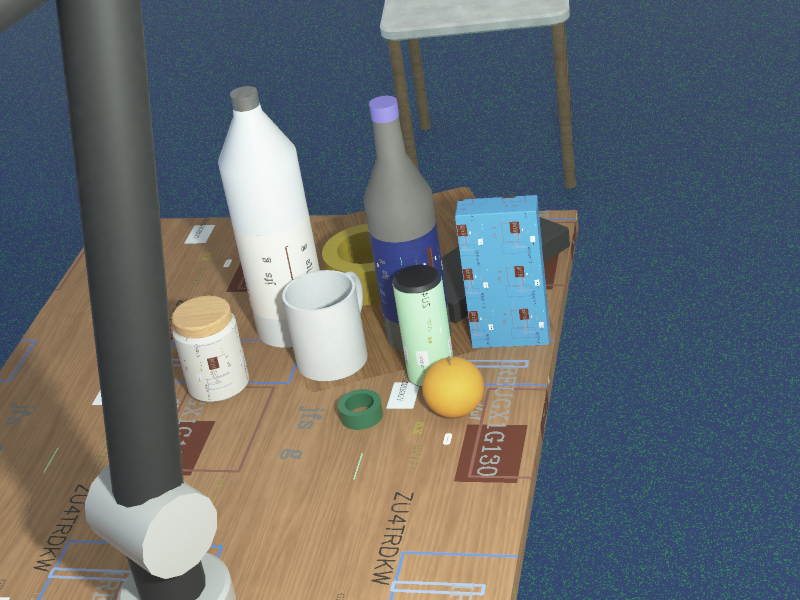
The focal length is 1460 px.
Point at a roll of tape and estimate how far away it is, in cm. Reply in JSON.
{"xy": [361, 416], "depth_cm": 156.2}
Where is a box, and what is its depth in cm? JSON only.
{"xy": [503, 271], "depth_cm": 160.4}
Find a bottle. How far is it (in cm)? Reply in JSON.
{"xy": [398, 213], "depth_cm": 157.3}
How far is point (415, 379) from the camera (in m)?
1.612
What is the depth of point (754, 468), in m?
2.642
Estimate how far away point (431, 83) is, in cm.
417.2
